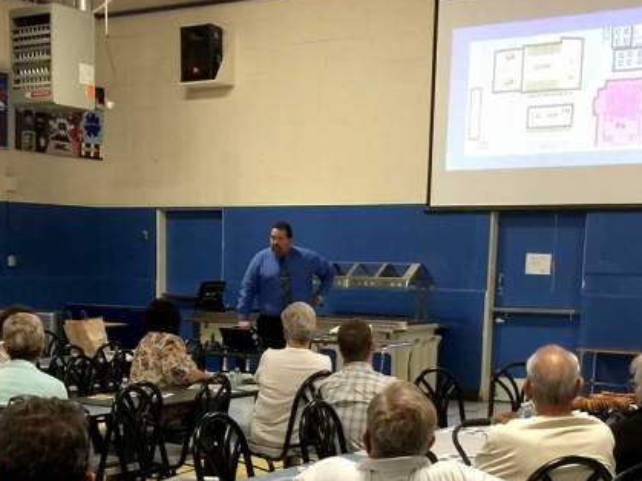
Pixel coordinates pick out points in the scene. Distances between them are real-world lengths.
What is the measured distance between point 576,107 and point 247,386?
4.20 metres

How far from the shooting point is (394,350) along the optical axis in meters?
6.84

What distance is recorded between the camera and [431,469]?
1.85m

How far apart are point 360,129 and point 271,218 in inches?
54.3

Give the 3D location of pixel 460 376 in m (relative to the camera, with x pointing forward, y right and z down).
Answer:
(7.58, 1.35, 1.32)

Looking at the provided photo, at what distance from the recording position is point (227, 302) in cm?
860

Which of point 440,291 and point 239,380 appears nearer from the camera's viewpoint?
point 239,380

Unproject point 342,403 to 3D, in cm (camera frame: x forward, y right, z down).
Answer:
(340, 9, 72)

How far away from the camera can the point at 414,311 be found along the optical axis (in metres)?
7.65

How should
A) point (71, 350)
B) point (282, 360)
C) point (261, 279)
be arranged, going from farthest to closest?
point (261, 279) > point (71, 350) > point (282, 360)

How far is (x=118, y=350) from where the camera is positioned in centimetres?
558

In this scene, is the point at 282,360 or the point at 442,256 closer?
the point at 282,360

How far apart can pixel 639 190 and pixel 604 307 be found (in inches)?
41.1

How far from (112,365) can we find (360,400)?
2.27 metres

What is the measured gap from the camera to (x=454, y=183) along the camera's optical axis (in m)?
7.55

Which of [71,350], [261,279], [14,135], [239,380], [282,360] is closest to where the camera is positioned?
[282,360]

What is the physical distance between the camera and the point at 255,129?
337 inches

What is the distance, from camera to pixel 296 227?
831cm

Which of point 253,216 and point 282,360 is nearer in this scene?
point 282,360

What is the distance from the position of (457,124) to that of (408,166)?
24.7 inches

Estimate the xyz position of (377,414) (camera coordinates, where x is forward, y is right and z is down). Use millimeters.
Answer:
(1881, 137, 424)

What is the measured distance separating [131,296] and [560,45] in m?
5.58

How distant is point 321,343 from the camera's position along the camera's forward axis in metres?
6.77
